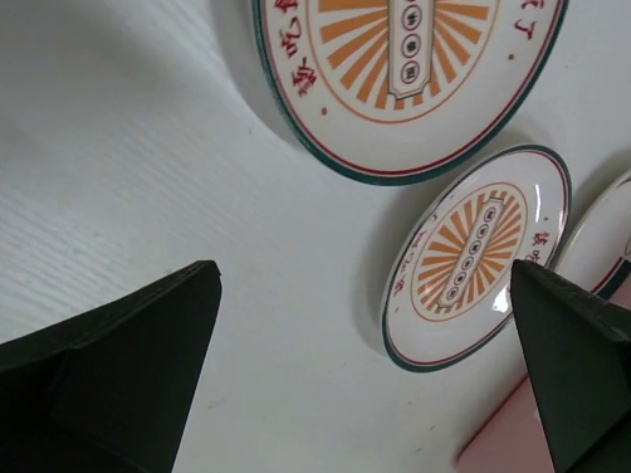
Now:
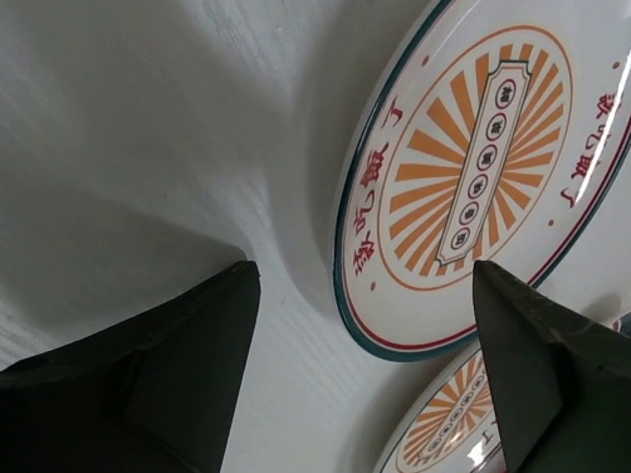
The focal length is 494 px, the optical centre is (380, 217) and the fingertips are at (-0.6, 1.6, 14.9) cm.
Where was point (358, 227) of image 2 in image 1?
[289, 50]
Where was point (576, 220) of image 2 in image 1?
[537, 51]
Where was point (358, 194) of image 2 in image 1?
[278, 18]
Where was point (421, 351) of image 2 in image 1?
[403, 176]
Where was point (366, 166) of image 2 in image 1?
out of view
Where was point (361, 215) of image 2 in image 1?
[289, 40]
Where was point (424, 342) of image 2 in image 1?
[402, 169]
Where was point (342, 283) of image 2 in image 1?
[284, 99]
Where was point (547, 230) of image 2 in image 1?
[508, 65]
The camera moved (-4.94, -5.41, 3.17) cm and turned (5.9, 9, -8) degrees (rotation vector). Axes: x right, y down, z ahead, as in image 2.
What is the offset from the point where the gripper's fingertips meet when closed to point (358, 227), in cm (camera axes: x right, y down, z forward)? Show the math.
Same point in image 1: (289, 50)
Lens distortion: small
Without the rotation = (289, 50) rotated by (-5.9, -9, 8) degrees = (231, 83)
Parallax in y = 83 − 227 = -144 px
Pixels from centre = 83 − 217 = -134 px
Depth = (focal length × move down − pixels from centre × move ahead) ÷ parallax = (494 × (-5.41) − (-134) × 3.17) ÷ (-144) = (-2672.54 − (-424.78)) ÷ (-144) = -2247.76 ÷ (-144) = 15.6 cm
Right of the camera = (x − centre x) × depth ÷ focal length = (358 − 380) × 15.6 ÷ 494 = -0.7 cm
Down from the camera = (y − centre y) × depth ÷ focal length = (227 − 217) × 15.6 ÷ 494 = 0.3 cm
From the fingertips = (right, down, depth) − fingertips = (-0.7, 0.3, 15.6) − (-0.6, 1.6, 14.9) = (-0.1, -1.3, 0.7) cm
Between the fingers? maybe
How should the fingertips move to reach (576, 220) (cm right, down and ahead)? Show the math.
Same point in image 1: (537, 51)
Lens distortion: small
Without the rotation = (537, 51) rotated by (-5.9, -9, 8) degrees = (469, 128)
Parallax in x = 469 − 576 = -107 px
Pixels from centre = 469 − 380 = 89 px
Depth = (focal length × move right − pixels from centre × move ahead) ÷ parallax = (494 × (-4.94) − 89 × 3.17) ÷ (-107) = (-2440.36 − 282.13) ÷ (-107) = -2722.49 ÷ (-107) = 25.4 cm
Right of the camera = (x − centre x) × depth ÷ focal length = (576 − 380) × 25.4 ÷ 494 = 10.1 cm
Down from the camera = (y − centre y) × depth ÷ focal length = (220 − 217) × 25.4 ÷ 494 = 0.2 cm
From the fingertips = (right, down, depth) − fingertips = (10.1, 0.2, 25.4) − (-0.6, 1.6, 14.9) = (10.7, -1.4, 10.5) cm
Between the fingers? no
